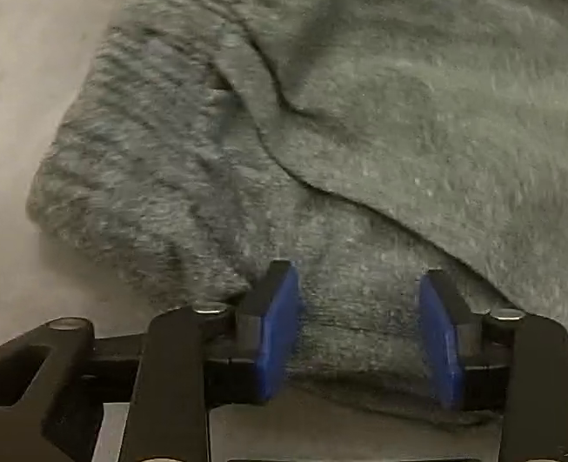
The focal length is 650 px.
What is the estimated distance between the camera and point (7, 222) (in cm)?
19.0

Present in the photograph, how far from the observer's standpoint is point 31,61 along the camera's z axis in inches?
8.67

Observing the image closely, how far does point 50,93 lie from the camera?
215mm

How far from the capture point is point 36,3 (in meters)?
0.23

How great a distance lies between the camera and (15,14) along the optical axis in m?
0.23
